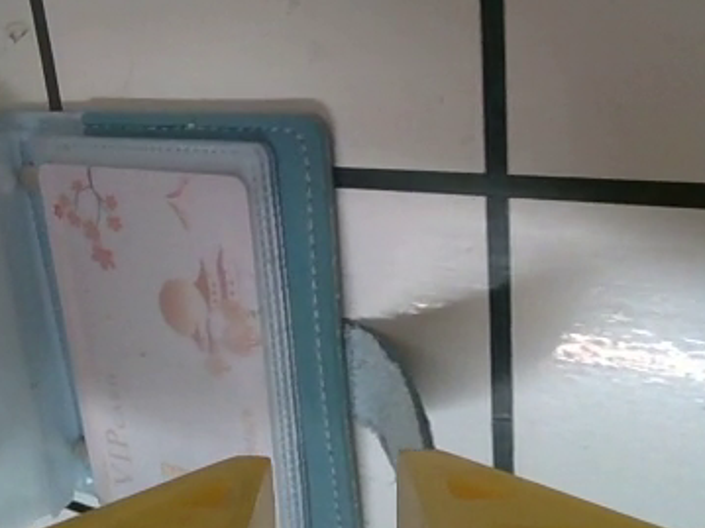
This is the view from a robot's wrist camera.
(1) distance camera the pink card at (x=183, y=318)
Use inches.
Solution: About 6.3 inches
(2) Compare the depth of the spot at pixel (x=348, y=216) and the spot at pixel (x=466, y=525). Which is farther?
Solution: The spot at pixel (x=348, y=216)
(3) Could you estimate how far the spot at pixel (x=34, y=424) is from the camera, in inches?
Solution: About 7.2 inches
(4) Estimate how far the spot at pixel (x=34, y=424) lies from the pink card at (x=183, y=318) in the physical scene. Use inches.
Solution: About 2.1 inches
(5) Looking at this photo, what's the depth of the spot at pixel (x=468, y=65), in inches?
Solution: About 4.9 inches
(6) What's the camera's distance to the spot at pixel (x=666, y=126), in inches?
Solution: About 4.5 inches
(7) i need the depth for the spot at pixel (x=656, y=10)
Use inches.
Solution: About 4.3 inches
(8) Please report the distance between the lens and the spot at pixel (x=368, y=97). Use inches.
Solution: About 5.2 inches
